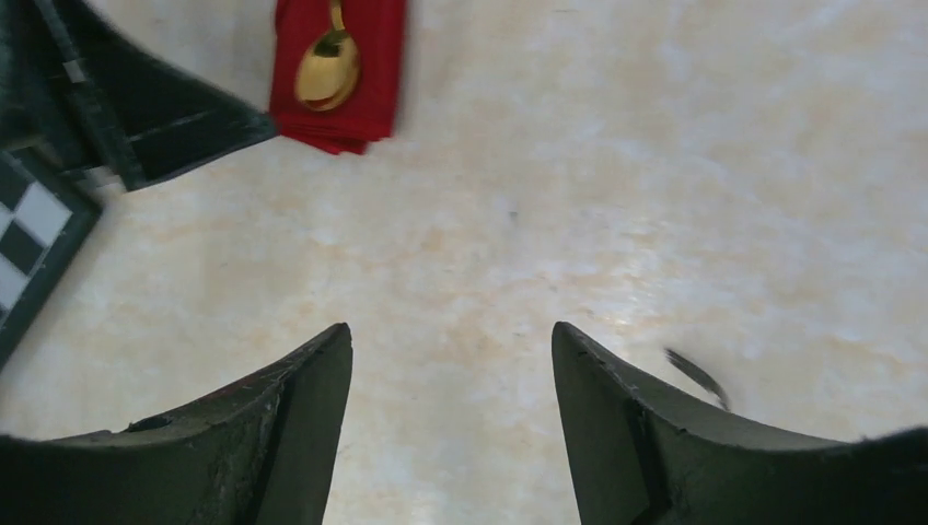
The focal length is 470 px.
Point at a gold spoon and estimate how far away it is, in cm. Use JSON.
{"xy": [329, 65], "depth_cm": 29.1}
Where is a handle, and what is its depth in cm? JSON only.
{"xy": [336, 24], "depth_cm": 30.0}
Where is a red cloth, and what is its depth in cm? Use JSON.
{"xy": [339, 130], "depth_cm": 30.5}
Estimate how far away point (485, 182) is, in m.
0.315
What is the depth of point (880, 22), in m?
0.262
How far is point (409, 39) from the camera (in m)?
0.306
